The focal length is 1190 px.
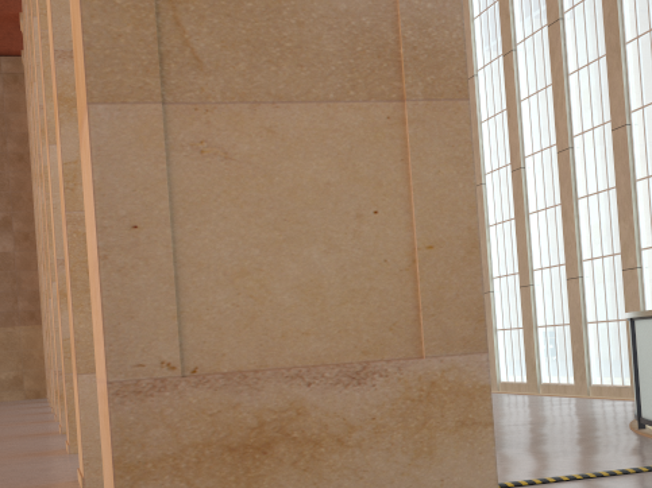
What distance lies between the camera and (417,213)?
9578 mm

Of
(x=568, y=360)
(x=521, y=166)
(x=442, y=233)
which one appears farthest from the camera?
(x=521, y=166)

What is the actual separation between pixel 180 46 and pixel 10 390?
54074mm

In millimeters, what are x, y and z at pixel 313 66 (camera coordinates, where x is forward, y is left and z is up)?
(9524, 89, 1386)

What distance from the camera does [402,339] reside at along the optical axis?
947 centimetres

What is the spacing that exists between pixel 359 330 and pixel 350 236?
0.75 m

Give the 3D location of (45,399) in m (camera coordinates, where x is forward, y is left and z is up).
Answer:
(58.02, 13.46, -7.52)

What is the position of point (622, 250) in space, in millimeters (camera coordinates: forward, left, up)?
(29291, -7365, -142)

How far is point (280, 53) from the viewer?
9473mm

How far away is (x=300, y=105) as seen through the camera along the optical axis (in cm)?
947

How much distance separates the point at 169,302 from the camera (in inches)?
356

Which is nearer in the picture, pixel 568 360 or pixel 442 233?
pixel 442 233

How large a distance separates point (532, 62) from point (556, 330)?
7.78 m

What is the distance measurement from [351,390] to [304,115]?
7.17 feet

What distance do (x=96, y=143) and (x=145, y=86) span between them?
57 cm

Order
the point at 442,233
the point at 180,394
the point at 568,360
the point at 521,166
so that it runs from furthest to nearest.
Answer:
the point at 521,166 > the point at 568,360 > the point at 442,233 > the point at 180,394

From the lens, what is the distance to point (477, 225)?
9.69 metres

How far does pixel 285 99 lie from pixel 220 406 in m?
2.44

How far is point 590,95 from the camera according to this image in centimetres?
3098

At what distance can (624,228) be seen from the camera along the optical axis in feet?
95.8

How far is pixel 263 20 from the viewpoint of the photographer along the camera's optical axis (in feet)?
31.1

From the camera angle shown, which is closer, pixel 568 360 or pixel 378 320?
pixel 378 320

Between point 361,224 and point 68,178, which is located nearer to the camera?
point 361,224
